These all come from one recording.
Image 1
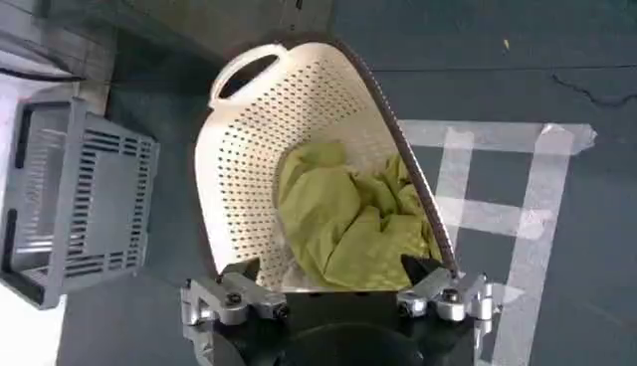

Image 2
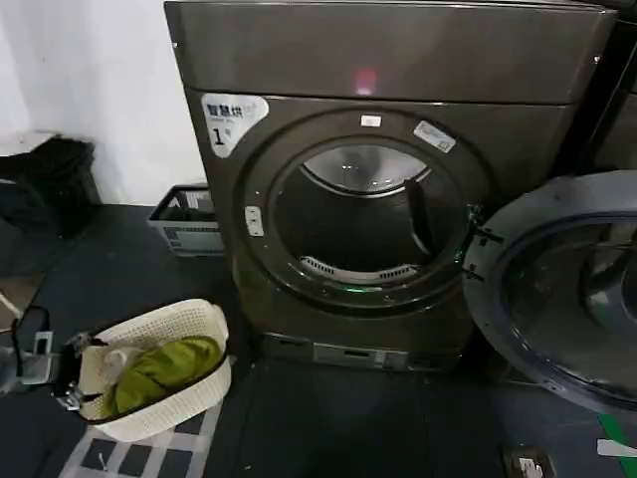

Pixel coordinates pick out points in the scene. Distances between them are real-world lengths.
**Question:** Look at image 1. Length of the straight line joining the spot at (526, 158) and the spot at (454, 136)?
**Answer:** Straight line: 165 millimetres.

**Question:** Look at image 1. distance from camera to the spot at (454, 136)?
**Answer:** Around 816 millimetres.

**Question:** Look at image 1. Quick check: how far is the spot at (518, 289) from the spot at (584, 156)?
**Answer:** It comes to 315 millimetres.

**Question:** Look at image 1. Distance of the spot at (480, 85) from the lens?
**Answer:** Estimated at 796 millimetres.

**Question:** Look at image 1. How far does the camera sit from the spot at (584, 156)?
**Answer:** It's roughly 679 millimetres from the lens.

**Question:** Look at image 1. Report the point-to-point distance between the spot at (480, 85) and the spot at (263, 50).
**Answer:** About 533 millimetres, straight-line.

